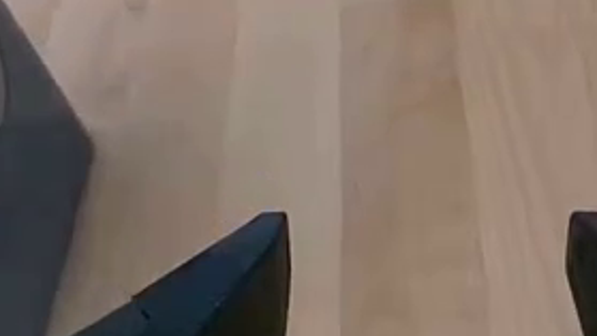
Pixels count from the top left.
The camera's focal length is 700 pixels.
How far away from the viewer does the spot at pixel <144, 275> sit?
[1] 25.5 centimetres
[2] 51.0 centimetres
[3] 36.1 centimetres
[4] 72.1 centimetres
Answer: 1
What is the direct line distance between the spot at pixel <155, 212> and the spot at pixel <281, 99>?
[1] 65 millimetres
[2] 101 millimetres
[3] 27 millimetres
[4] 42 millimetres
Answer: 1
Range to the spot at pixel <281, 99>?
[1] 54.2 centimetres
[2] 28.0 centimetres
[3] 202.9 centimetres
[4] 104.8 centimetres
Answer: 2
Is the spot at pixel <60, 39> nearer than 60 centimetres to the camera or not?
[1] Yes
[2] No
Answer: 1
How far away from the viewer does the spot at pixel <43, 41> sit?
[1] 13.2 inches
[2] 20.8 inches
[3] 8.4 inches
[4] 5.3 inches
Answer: 1
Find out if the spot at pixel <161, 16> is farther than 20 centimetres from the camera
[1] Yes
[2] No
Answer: 1
